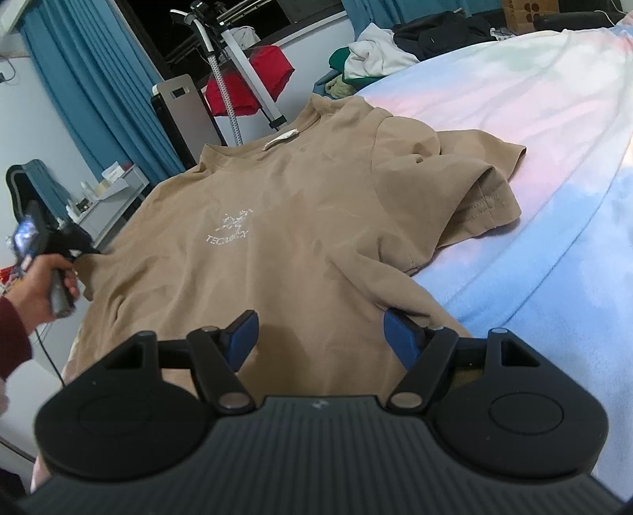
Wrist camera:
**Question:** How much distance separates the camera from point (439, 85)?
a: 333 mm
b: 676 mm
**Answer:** a

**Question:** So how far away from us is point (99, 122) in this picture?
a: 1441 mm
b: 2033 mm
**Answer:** a

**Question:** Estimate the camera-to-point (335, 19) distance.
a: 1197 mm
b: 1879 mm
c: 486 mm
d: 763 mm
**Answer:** a

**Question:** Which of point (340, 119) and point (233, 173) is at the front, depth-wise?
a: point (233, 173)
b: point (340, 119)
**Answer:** b

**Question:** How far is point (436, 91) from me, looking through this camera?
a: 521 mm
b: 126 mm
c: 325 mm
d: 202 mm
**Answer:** c

